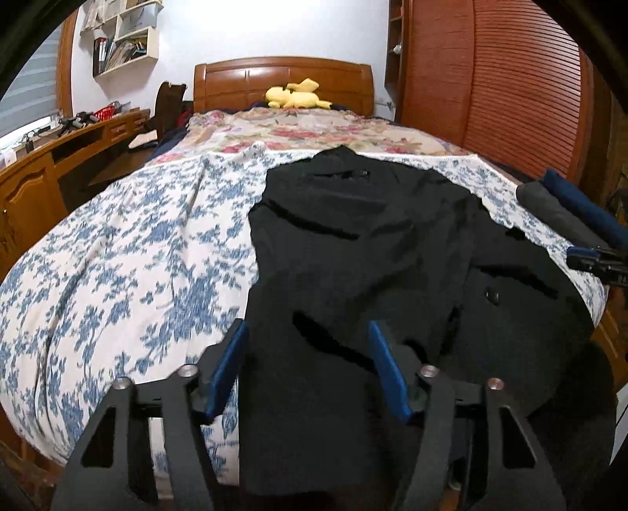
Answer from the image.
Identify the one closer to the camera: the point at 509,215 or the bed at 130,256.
The bed at 130,256
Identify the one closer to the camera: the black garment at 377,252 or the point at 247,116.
The black garment at 377,252
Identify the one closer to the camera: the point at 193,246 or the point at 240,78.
The point at 193,246
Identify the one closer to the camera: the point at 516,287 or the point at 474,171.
The point at 516,287
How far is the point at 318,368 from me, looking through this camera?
13.4 cm
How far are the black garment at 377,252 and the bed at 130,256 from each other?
29.4 cm
